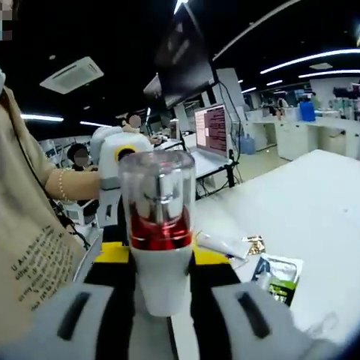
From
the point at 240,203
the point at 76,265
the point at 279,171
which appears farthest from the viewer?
the point at 279,171

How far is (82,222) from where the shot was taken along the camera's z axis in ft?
4.88

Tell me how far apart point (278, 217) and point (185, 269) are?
46.3cm

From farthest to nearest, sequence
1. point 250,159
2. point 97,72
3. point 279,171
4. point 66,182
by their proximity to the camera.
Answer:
point 250,159, point 97,72, point 279,171, point 66,182

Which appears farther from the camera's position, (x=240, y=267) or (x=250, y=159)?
(x=250, y=159)

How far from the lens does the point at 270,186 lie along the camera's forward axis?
606mm

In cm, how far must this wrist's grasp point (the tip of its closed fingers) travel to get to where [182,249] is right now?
4.6

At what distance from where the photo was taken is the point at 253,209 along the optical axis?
50.8cm

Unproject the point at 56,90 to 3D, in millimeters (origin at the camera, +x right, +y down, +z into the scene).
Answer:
(-2223, -1688, 1876)

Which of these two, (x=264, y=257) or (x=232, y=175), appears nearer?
(x=264, y=257)

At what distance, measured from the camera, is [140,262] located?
3.33 inches

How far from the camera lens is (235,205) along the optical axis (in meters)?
0.56

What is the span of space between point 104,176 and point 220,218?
439 mm

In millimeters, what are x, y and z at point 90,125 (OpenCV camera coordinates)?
(-3144, -1976, 4760)

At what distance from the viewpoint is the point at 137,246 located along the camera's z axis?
0.269ft

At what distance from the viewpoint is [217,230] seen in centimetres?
46.9

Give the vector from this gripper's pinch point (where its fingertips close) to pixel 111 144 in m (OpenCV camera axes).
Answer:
(-0.074, -0.095, 0.033)

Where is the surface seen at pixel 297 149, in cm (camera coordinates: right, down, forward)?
(205.7, -51.3, 214.0)

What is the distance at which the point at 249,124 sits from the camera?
10.813ft

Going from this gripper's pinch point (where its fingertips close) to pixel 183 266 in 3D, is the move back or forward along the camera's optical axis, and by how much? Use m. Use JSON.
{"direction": "back", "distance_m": 0.039}

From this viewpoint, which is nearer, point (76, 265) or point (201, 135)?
point (76, 265)

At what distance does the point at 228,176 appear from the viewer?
2.744 feet

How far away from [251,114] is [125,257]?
401.6 centimetres

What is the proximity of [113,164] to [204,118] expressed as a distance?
0.67 metres

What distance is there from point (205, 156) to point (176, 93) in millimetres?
349

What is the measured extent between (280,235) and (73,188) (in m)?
0.54

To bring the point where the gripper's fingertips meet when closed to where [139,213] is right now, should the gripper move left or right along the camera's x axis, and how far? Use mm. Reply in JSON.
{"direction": "left", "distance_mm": 18}
